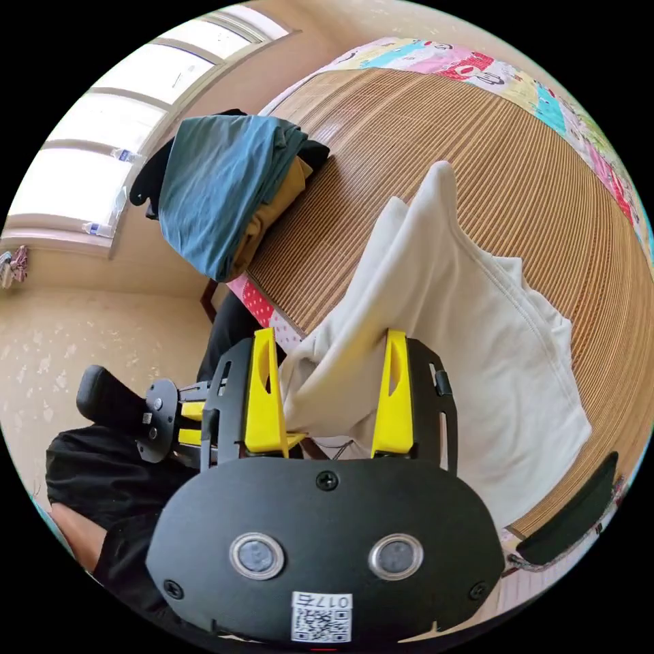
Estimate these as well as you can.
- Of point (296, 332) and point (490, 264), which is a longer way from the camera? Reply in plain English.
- Point (296, 332).
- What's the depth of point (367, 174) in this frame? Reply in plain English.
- Estimated at 0.265 m.
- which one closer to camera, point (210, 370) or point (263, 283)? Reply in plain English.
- Point (263, 283) is closest.
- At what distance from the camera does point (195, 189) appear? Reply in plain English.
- 0.237 m or so.
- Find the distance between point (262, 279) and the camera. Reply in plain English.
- Looks like 0.353 m.
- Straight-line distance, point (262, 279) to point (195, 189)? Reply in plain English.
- Approximately 0.222 m.
